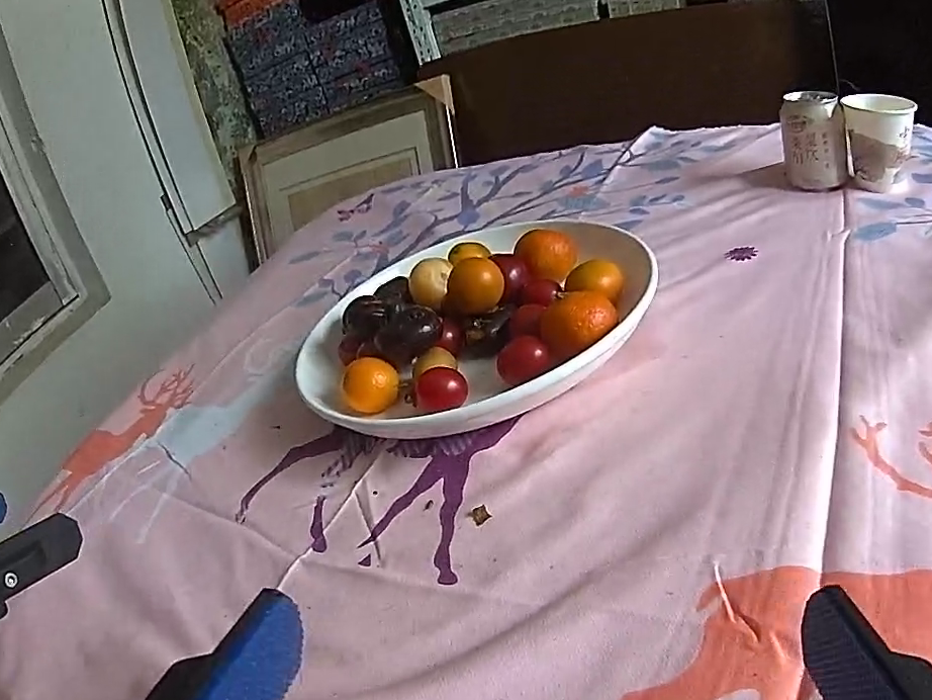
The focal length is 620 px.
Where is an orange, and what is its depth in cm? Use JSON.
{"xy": [579, 316], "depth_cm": 35.5}
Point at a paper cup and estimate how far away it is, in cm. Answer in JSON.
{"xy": [877, 118], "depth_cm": 45.4}
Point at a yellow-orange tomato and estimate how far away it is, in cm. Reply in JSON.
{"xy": [372, 383], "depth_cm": 37.1}
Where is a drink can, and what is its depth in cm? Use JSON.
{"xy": [810, 114], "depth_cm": 49.3}
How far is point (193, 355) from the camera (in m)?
0.555
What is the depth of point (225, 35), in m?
1.377
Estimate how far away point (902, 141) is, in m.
0.462
